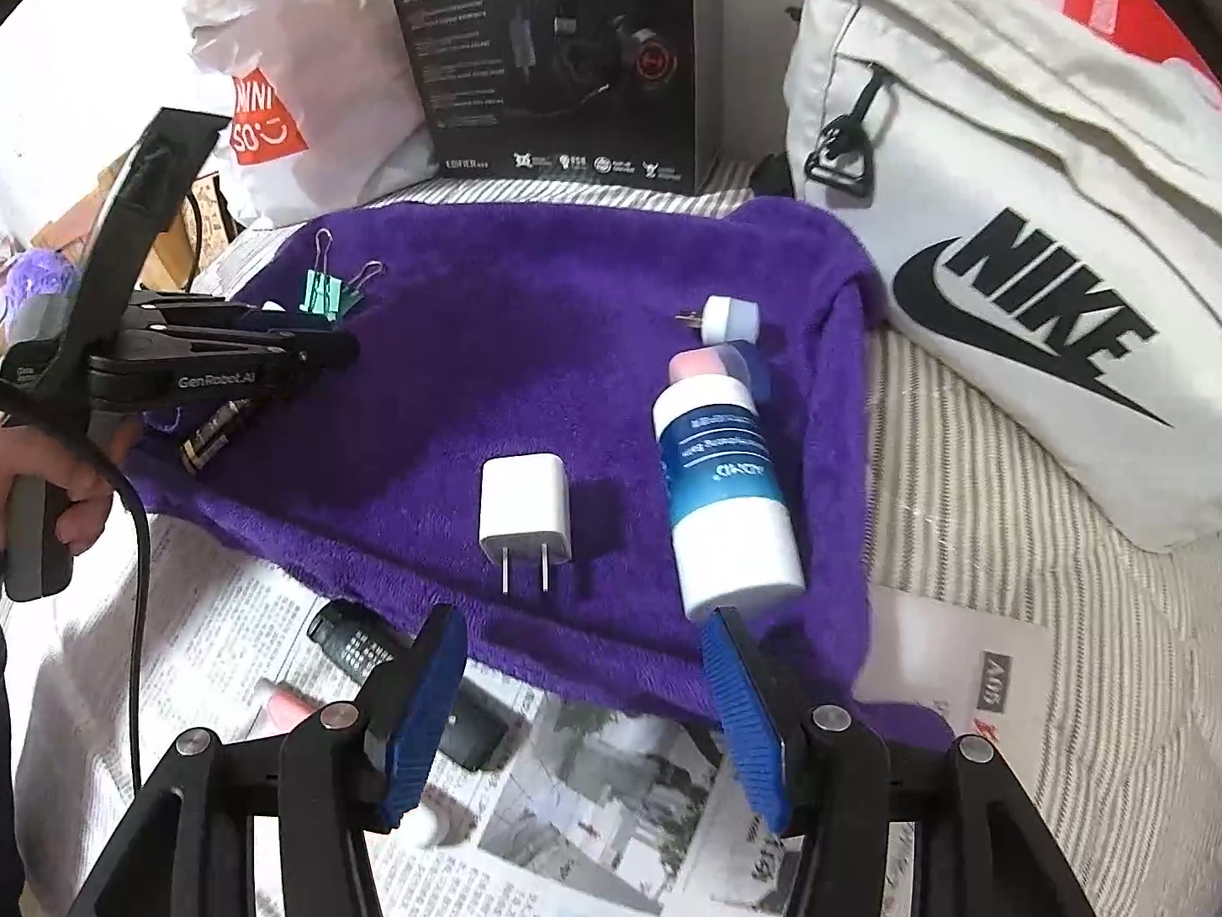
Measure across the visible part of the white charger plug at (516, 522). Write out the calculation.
Physical size ≈ 2.8 cm
Edges: (479, 525), (570, 520)
Size in the image = √((570 − 479)² + (525 − 520)²) = 91 px
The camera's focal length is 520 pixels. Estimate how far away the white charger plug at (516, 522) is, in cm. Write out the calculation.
Depth = focal length × physical size / size in the image = 520 × 2.8 / 91 = 16.0 cm
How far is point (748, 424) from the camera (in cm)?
15.7
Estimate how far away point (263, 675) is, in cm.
16.5
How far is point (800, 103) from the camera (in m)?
0.189
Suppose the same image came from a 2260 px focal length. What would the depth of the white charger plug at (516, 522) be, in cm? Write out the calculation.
Depth = focal length × physical size / size in the image = 2260 × 2.8 / 91 = 69.5 cm
